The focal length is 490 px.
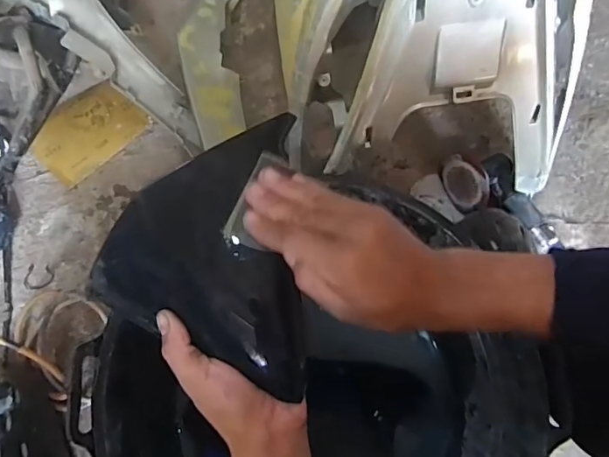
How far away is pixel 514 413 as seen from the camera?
50.3 cm

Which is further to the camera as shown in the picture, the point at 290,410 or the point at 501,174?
the point at 501,174

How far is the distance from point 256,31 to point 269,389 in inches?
30.76

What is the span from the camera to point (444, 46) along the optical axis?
50.4 cm

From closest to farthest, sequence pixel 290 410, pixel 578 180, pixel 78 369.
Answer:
pixel 290 410 → pixel 78 369 → pixel 578 180

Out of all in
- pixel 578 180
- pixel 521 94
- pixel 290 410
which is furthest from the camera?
pixel 578 180

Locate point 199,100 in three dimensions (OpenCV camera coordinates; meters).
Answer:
(-0.171, -0.208, 0.784)

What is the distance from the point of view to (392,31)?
499mm

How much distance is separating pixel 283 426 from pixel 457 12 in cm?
41.4

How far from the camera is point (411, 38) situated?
0.500 meters

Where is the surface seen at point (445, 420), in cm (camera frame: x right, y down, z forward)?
(17.0, 23.2, 59.3)

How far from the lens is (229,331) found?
34.9cm

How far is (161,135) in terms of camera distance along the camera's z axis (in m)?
0.846

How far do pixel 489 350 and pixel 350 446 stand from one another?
189 millimetres

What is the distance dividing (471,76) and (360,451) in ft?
1.412

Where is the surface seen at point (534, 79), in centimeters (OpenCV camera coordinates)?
(25.8, -16.8, 55.4)

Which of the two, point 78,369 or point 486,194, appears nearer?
point 78,369

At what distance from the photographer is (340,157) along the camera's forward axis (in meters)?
0.604

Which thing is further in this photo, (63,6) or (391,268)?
(63,6)

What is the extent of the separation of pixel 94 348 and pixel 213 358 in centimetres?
23.4

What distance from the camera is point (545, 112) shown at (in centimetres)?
59.1

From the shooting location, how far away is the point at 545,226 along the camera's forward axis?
739mm

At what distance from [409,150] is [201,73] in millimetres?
367
